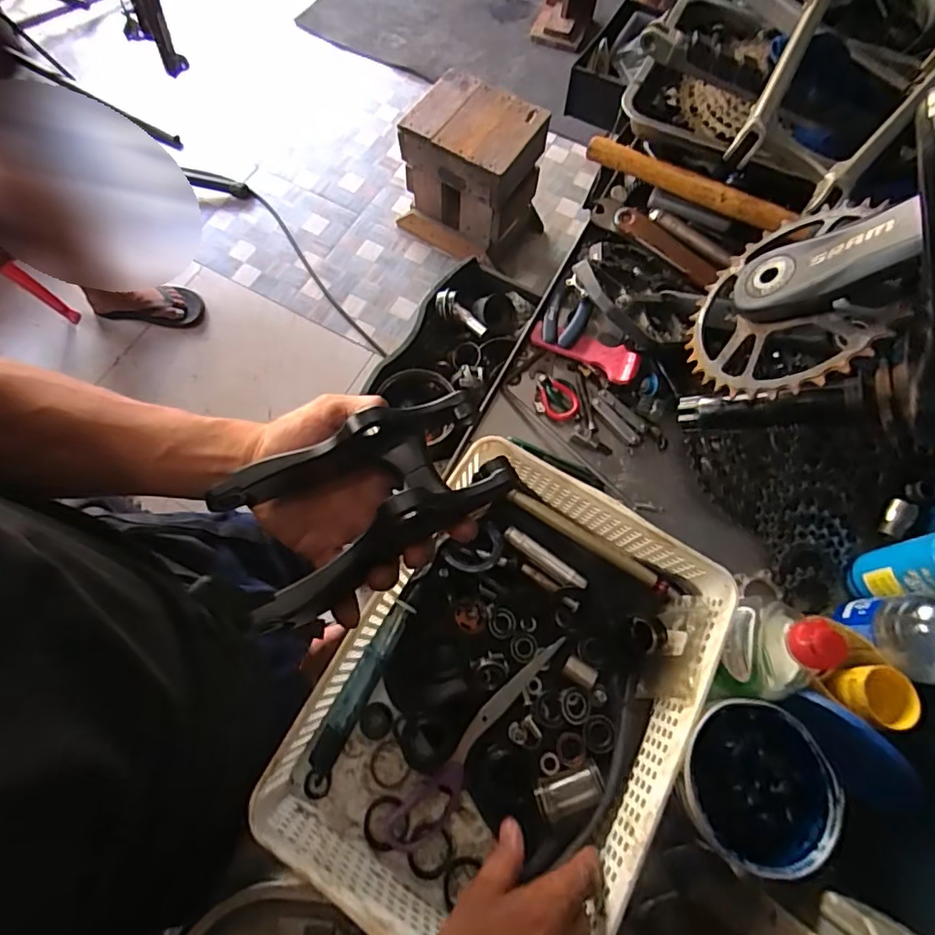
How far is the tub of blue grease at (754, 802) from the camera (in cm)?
41.0
